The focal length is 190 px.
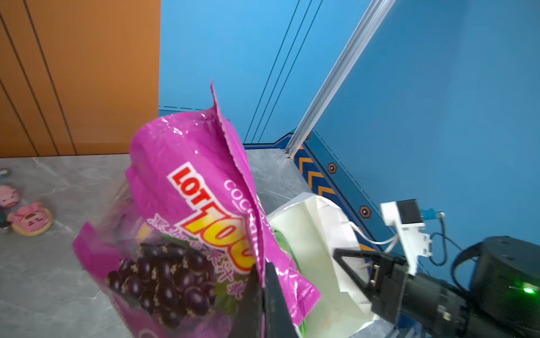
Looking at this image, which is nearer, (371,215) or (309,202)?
(309,202)

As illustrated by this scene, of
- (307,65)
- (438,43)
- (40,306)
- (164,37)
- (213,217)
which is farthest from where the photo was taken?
(307,65)

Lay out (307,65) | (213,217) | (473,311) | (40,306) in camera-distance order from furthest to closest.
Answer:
(307,65)
(40,306)
(473,311)
(213,217)

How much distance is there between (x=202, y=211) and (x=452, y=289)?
0.316 meters

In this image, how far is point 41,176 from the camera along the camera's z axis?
0.454 meters

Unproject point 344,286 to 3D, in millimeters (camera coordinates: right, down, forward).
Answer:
(130, 180, 300)

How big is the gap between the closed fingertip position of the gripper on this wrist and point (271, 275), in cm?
1.5

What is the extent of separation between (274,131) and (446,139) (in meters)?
0.560

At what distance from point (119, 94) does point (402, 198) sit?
84.5cm

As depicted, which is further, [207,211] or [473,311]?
[473,311]

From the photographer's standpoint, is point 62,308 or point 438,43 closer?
point 62,308

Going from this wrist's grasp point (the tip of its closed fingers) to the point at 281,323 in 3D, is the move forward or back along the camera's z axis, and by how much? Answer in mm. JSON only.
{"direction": "back", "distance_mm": 34}

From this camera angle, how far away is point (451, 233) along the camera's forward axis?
497 mm

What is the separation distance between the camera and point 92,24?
37.2cm

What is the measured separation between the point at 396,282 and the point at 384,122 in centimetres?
51.6

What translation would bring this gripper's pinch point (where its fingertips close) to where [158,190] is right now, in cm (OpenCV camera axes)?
(-5.2, -3.9, 0.1)

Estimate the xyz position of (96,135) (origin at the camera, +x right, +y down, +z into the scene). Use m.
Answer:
(-0.462, -0.077, 0.524)

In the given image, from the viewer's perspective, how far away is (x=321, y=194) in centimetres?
84.2

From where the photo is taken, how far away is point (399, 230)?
26.6 centimetres

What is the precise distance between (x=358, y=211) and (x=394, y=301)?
512 mm

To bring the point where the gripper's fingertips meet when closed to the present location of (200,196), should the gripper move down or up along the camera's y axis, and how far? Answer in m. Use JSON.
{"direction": "up", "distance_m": 0.037}

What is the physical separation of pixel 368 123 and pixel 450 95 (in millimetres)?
211

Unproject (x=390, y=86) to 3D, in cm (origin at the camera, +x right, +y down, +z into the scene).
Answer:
(39.9, -23.1, 59.2)

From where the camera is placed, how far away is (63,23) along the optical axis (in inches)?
13.93

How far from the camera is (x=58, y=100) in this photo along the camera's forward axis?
43.6 cm

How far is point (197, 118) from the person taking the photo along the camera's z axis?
0.357ft

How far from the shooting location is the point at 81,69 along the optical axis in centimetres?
41.2
